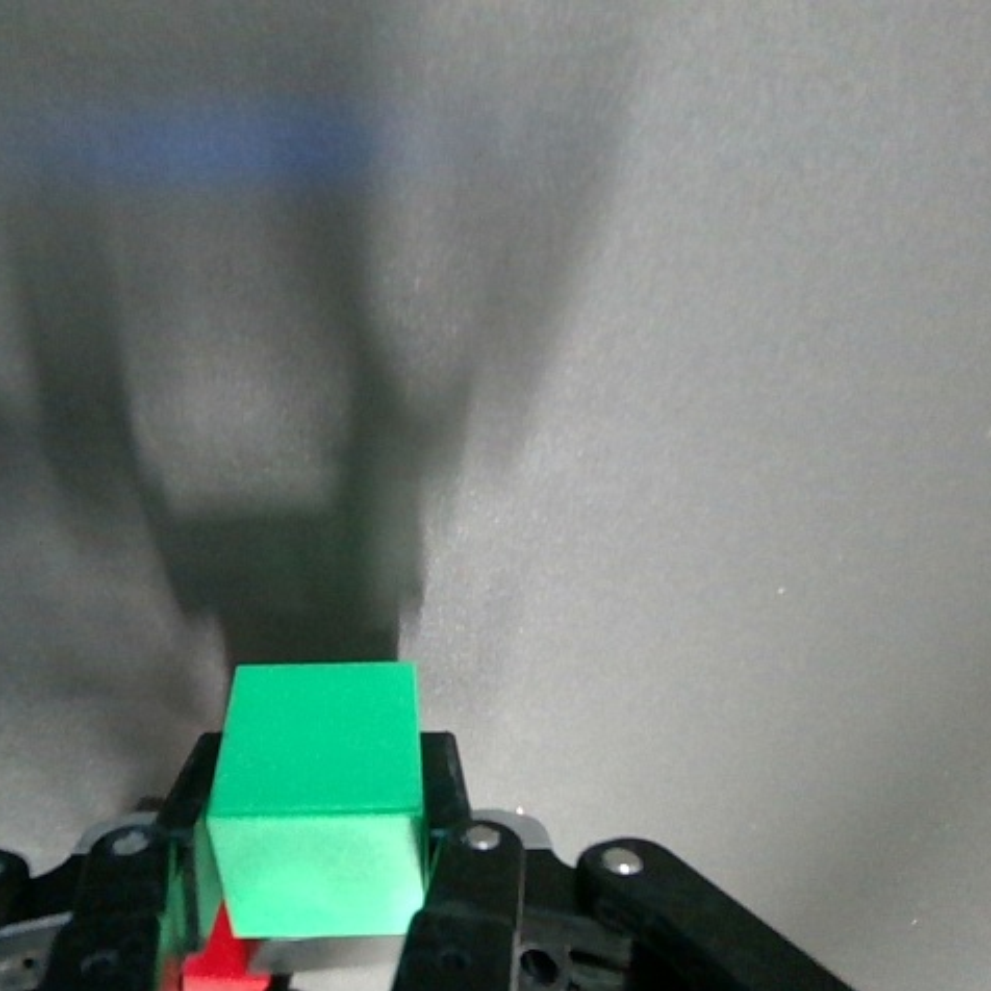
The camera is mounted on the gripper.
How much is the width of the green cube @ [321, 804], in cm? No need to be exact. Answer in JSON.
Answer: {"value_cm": 3}
